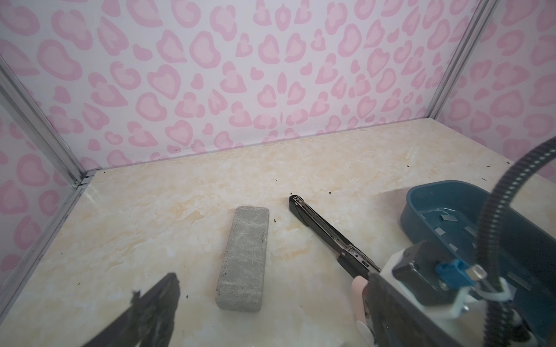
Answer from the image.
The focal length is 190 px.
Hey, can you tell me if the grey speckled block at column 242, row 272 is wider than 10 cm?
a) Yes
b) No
b) No
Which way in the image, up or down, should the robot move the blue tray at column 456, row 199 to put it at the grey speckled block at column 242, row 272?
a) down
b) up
a) down
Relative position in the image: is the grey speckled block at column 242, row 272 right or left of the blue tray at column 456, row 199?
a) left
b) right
a) left
